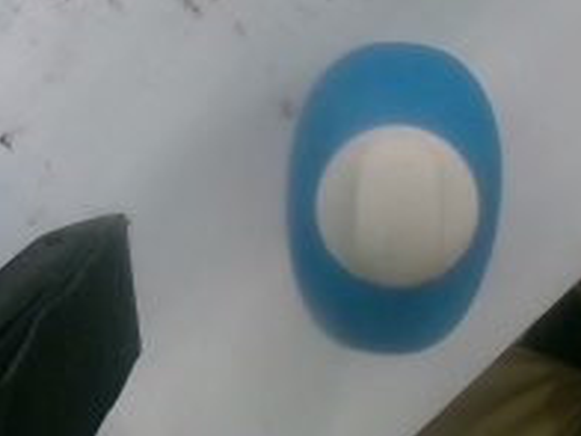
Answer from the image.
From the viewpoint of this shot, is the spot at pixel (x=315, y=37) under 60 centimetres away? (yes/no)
Yes
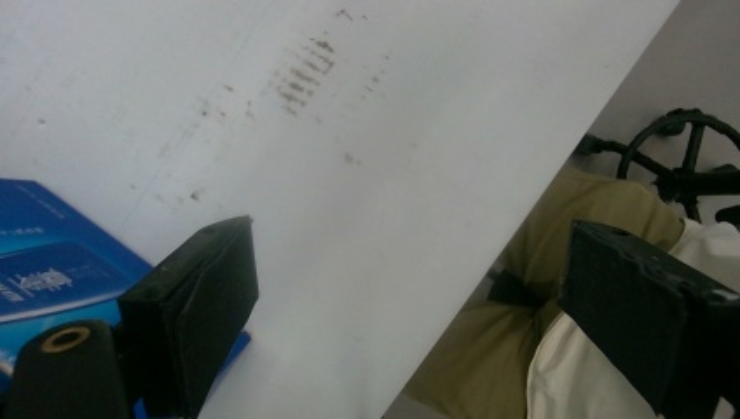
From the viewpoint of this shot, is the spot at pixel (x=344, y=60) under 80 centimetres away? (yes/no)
Yes
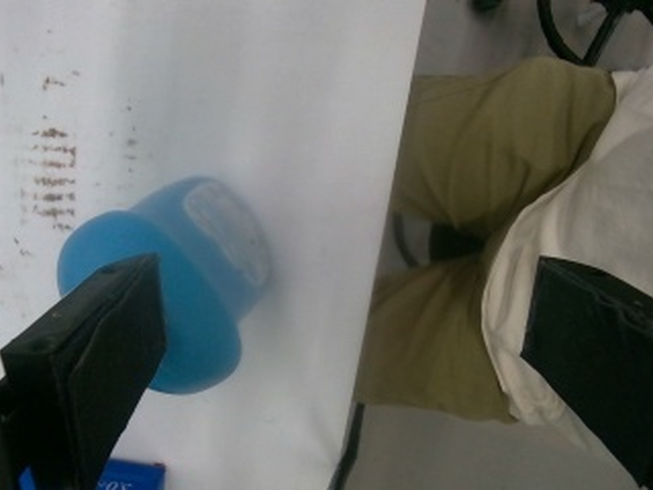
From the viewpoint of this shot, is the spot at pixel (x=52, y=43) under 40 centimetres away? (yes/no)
Yes
